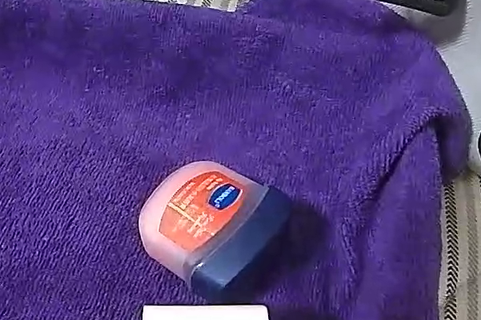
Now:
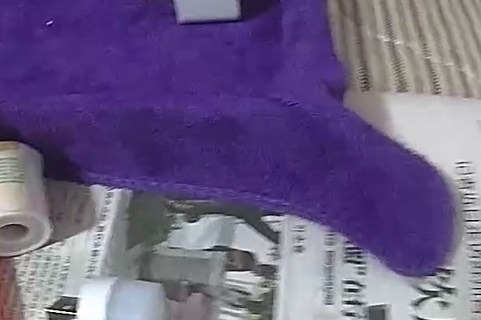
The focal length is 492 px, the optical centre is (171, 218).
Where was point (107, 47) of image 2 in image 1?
out of view
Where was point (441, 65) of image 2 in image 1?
out of view
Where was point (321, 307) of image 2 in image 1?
out of view
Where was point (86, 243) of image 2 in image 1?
out of view
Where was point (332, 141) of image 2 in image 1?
out of view
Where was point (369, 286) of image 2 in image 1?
out of view
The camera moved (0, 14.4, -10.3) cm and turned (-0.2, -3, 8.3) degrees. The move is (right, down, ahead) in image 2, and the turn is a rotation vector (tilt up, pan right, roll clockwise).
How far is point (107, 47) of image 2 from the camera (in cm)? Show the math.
In image 1: out of view, so can't triangulate
Estimated depth ~ 22.1 cm
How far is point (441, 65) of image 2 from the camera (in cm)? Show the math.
In image 1: out of view, so can't triangulate
Estimated depth ~ 19.3 cm
